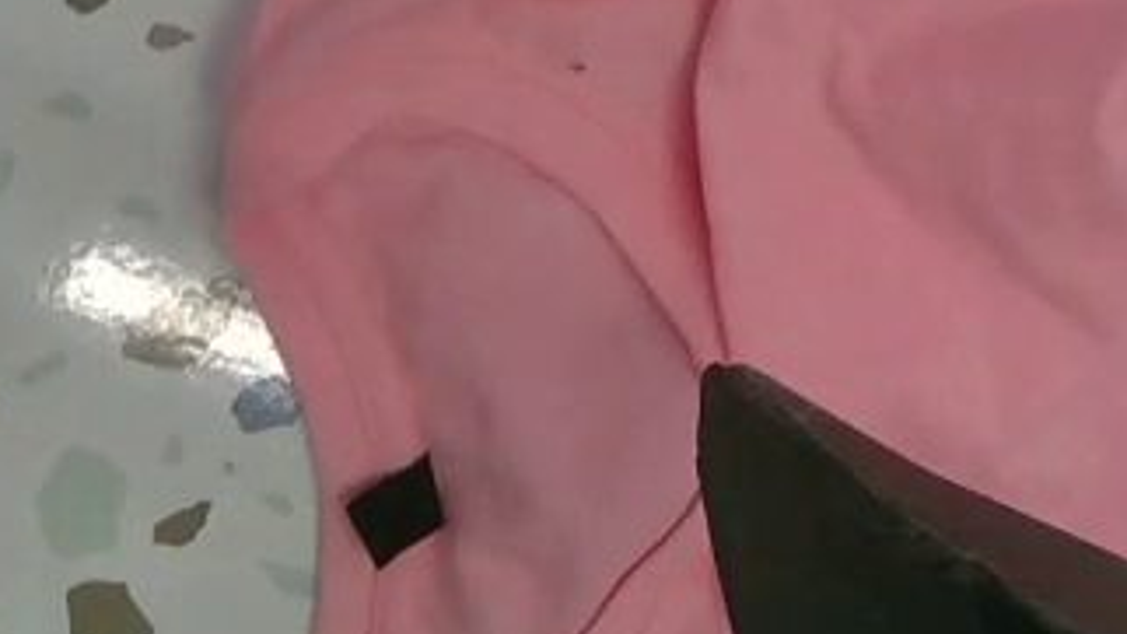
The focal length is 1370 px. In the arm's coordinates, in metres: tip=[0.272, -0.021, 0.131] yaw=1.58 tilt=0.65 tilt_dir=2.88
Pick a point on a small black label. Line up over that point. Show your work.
Small black label: at (397, 509)
Where the gripper would land: (196, 154)
Offset right in the picture ≈ 0.040 m
Offset up in the picture ≈ -0.077 m
Picture right, in the arm's axes = (cos(yaw), sin(yaw)) = (cos(1.58), sin(1.58)) = (-0.009, 1.000)
Picture up, in the arm's axes = (-sin(yaw), cos(yaw)) = (-1.000, -0.009)
Move = offset right × picture right + offset up × picture up = 0.040 × (-0.009, 1.000) + (-0.077) × (-1.000, -0.009) = (0.077, 0.041) m
Goal = tip + move = (0.272, -0.021) + (0.077, 0.041) = (0.349, 0.020) m
Distance to move = √(0.077² + 0.041²) = 0.087 m
Already lined up (within 0.02 m)? 0.087 ≥ 0.02, so no
